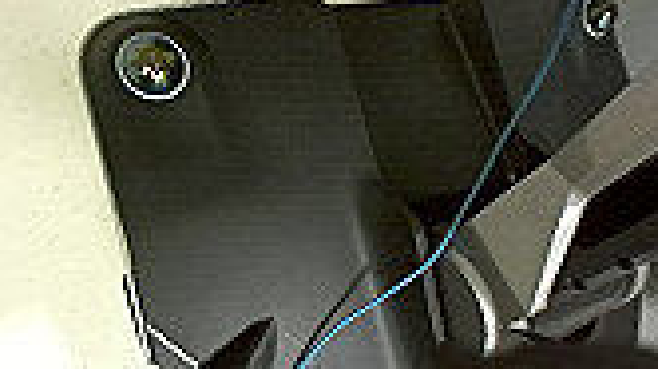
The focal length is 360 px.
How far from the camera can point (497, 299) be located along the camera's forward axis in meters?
0.273

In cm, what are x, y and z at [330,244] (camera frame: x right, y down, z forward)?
(0.2, 5.2, 31.7)

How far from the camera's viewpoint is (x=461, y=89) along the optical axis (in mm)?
439

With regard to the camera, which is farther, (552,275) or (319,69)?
(319,69)

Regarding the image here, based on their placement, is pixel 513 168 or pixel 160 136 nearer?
pixel 160 136

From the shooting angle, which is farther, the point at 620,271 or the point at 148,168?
the point at 148,168

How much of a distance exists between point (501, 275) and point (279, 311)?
0.588 feet

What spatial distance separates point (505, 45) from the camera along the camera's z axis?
427mm

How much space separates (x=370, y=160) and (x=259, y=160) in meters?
0.102

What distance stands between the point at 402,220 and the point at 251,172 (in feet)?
0.454

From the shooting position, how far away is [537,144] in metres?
0.425

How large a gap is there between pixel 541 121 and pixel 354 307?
320 mm

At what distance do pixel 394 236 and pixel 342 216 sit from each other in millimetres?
50

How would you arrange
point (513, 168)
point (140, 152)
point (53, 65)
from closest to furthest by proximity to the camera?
point (140, 152) → point (513, 168) → point (53, 65)

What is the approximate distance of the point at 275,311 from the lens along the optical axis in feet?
0.989

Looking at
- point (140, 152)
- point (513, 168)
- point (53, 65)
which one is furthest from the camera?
point (53, 65)

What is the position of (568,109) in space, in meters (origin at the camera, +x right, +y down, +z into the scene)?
(0.303, -0.095, 0.452)

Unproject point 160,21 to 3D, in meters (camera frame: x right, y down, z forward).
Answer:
(-0.138, -0.133, 0.293)

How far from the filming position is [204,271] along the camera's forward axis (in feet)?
0.960

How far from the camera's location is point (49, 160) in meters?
0.512

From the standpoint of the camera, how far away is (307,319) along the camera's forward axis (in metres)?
0.305

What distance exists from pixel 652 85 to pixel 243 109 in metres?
0.274

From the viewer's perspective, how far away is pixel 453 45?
0.448 metres
